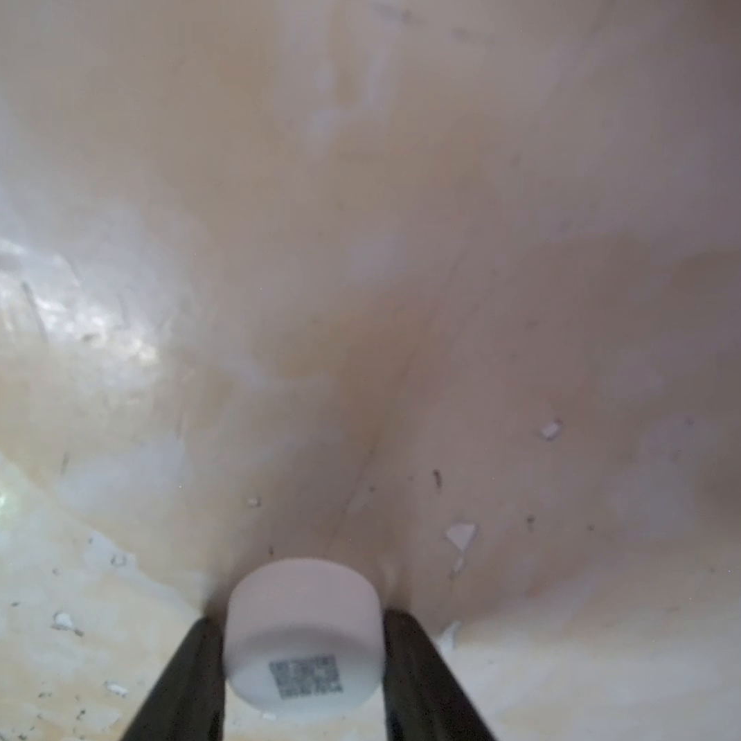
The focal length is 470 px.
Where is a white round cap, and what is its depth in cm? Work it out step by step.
Location: (301, 656)
Edges: (224, 639), (383, 633)
Size in pixels = √((383 − 224)² + (639 − 633)²) = 159 px
Actual size ≈ 2.8 cm
Depth = focal length × actual size ÷ size in pixels = 470 × 2.8 ÷ 159 = 8.3 cm
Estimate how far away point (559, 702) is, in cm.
10.5
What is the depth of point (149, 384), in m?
0.067
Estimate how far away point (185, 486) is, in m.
0.076
